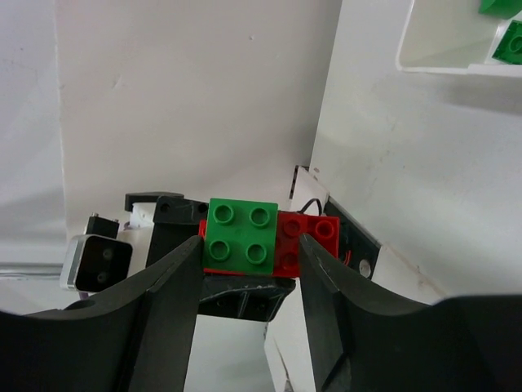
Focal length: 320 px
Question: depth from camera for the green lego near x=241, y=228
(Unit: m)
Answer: 0.144 metres

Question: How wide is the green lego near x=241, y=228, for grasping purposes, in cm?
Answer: 3.1 centimetres

